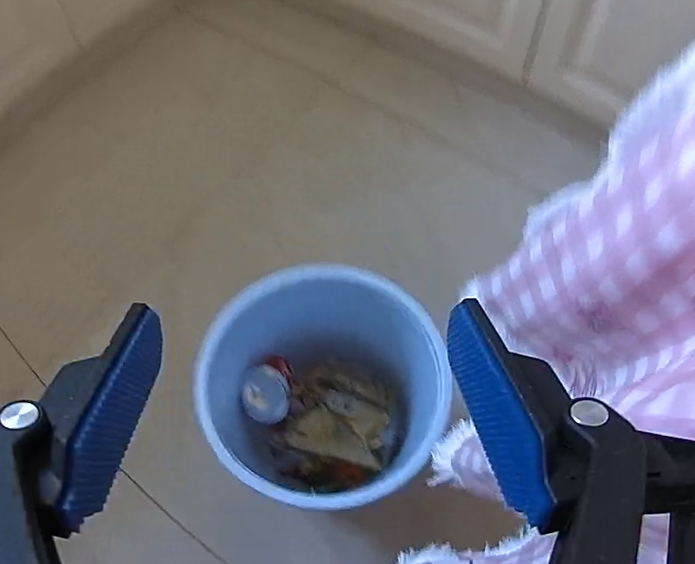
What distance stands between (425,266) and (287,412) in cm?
34.4

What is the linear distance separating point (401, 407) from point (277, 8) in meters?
0.97

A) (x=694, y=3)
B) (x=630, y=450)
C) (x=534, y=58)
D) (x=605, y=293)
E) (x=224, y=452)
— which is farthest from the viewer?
(x=534, y=58)

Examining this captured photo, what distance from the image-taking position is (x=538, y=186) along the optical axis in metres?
0.91

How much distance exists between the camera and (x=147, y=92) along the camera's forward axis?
3.345 feet

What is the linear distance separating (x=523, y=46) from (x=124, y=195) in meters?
0.78

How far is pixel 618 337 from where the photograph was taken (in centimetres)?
24.7

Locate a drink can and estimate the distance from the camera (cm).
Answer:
(266, 390), 61.3 cm

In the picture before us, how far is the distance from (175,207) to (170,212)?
0.01 metres

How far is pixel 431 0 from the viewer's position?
2.897 feet

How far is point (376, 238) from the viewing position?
868 millimetres

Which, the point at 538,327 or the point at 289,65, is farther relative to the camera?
the point at 289,65

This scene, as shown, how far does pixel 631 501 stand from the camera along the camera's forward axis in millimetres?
62

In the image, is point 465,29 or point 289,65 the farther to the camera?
point 289,65

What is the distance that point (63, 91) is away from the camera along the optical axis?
987mm

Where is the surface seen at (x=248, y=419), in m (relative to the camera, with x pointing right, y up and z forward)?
(-0.115, -0.169, 0.618)

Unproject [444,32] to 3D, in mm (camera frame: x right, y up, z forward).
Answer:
(194, 471, 929)

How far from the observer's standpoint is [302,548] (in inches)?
25.92
